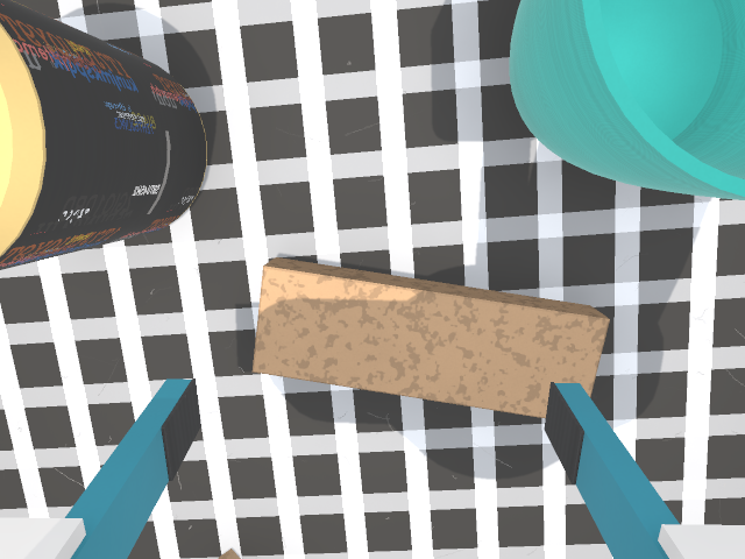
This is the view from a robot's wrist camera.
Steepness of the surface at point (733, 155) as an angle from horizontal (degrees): 85
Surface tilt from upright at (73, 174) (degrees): 0
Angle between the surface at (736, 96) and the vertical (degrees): 9
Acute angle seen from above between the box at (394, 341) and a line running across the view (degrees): 8
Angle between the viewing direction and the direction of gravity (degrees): 12
